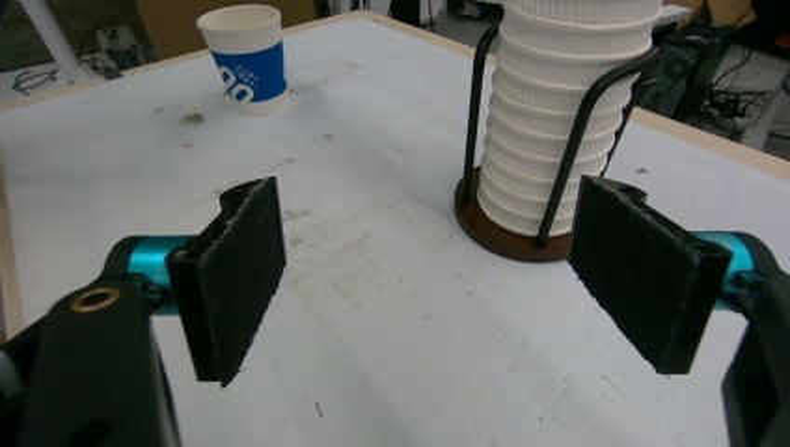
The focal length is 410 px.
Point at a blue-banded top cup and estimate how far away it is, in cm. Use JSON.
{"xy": [237, 36], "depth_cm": 37.1}
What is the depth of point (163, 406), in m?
0.05
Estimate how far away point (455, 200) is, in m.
0.31
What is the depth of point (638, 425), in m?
0.20
